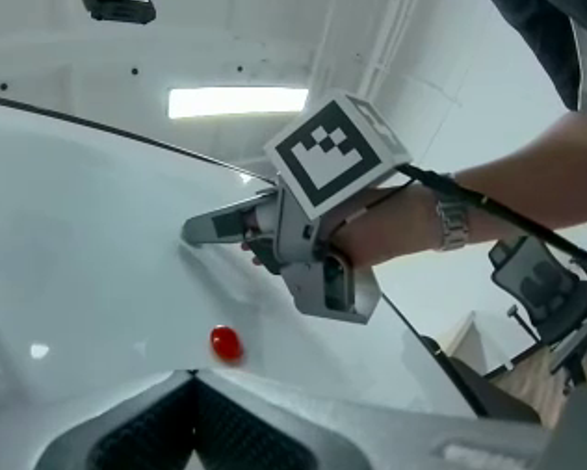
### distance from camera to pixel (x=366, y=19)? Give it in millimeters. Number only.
2581

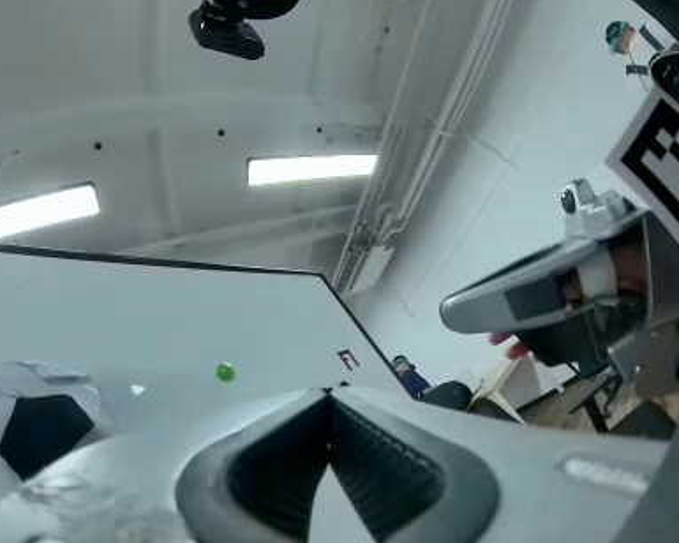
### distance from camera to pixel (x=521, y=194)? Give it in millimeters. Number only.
2462

